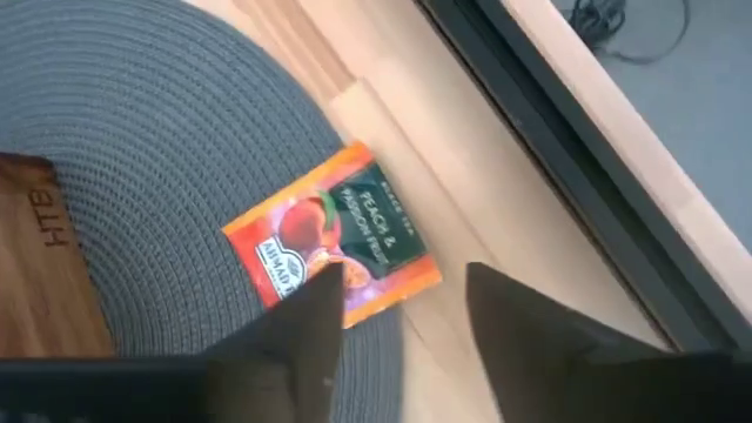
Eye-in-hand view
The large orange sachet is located 6.3 cm from the end effector's fingertips.
